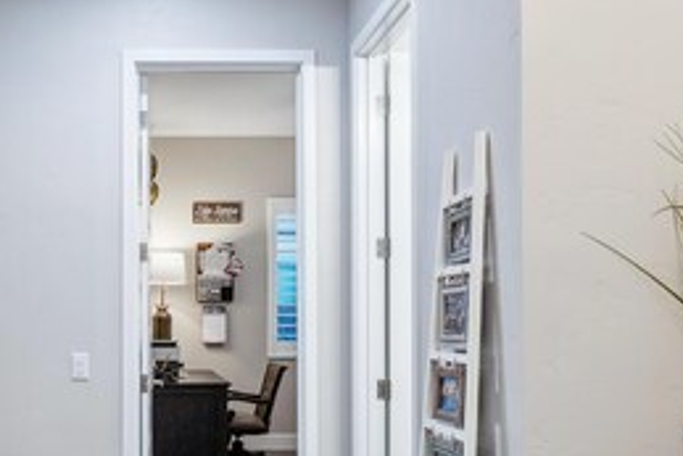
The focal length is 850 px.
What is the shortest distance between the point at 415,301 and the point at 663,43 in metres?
1.20

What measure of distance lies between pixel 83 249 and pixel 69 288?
0.18 m

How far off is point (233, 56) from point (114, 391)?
156cm

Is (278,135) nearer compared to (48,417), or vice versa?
(48,417)

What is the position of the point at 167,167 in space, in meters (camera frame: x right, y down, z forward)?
(-1.59, -0.55, 7.60)

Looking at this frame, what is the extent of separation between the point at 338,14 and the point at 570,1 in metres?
1.87

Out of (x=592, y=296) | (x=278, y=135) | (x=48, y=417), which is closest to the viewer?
(x=592, y=296)

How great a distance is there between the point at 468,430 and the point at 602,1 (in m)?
1.07

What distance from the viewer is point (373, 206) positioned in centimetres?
367

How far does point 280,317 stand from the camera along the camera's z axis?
7.57 meters

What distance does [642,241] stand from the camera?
217 centimetres

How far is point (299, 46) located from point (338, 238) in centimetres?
87

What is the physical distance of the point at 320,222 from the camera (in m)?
3.80

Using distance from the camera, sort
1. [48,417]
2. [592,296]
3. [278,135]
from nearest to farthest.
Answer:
[592,296]
[48,417]
[278,135]

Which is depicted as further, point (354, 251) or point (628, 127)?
point (354, 251)

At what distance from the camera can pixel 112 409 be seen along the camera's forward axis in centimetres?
354

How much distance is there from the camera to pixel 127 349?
355 centimetres

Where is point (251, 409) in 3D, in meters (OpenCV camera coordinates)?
(-0.81, 1.62, 7.43)

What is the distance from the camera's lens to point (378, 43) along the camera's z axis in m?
3.56

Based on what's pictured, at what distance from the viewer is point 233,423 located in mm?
6357

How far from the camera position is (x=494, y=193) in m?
2.29

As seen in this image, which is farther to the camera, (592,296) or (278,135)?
(278,135)

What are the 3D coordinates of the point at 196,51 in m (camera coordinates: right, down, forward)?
(-0.65, -0.77, 3.74)
